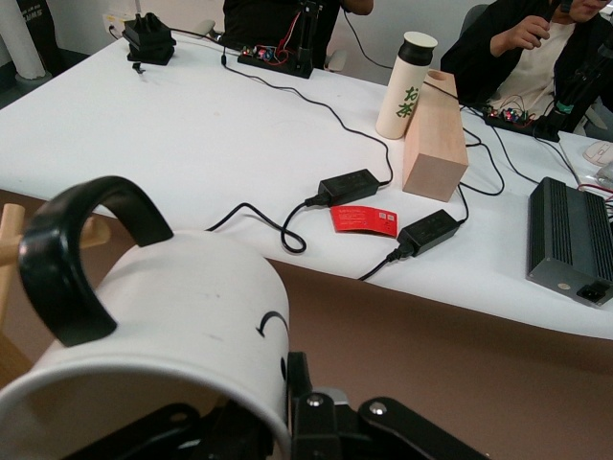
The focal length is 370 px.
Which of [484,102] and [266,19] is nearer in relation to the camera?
[484,102]

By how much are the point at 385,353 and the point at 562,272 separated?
0.334 metres

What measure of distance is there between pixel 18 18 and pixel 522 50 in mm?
2106

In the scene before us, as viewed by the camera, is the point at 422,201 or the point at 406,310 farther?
the point at 422,201

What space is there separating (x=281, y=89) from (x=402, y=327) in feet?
2.223

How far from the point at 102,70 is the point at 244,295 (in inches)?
37.10

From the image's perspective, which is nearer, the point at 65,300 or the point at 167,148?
the point at 65,300

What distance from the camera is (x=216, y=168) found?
68.9 cm

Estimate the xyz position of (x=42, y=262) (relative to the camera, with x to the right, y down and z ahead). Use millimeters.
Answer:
(-69, 7, 96)

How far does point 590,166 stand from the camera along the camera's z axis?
921 mm

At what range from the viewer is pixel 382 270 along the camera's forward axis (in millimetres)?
589

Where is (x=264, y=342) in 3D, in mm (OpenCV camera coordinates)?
(-15, 37, 127)

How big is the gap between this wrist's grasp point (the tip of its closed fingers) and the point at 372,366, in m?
0.332

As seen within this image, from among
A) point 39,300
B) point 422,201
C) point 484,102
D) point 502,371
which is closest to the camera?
point 39,300

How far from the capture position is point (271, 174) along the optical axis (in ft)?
2.301

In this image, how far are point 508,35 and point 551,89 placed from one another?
0.192 meters

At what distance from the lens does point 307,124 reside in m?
0.841

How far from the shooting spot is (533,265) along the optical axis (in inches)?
24.25

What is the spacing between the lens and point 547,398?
1.560 feet

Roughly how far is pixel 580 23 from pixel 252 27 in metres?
0.967

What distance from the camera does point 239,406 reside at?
11.7 centimetres

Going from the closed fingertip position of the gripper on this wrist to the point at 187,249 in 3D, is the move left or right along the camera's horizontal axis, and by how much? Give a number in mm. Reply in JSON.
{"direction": "left", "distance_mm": 39}

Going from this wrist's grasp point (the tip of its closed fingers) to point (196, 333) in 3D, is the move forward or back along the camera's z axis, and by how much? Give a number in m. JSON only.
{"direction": "back", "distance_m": 0.054}

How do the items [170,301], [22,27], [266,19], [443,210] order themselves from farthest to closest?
1. [22,27]
2. [266,19]
3. [443,210]
4. [170,301]

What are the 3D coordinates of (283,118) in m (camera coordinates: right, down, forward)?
(-0.060, -0.263, 0.843)

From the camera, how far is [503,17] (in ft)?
3.387

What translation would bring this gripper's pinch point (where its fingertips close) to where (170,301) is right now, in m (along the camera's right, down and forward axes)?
(-0.035, -0.040, -0.045)
